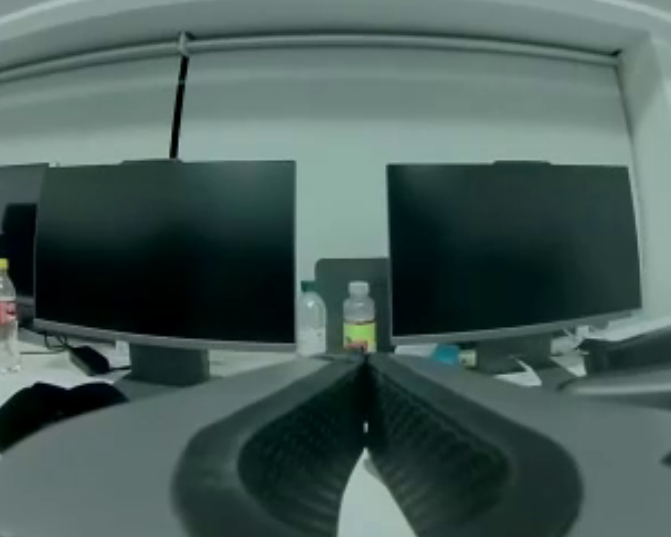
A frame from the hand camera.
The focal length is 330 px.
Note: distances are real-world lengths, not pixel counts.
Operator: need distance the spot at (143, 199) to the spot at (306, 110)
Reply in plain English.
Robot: Looks like 65.4cm.
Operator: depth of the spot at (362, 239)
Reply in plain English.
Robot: Somewhere near 102.9cm.
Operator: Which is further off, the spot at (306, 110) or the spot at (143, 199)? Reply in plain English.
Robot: I'd go with the spot at (306, 110).
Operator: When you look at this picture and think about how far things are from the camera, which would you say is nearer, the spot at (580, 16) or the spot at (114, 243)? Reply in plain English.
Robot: The spot at (114, 243) is in front.
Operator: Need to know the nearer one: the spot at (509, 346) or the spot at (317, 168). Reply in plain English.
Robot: The spot at (509, 346) is nearer the lens.
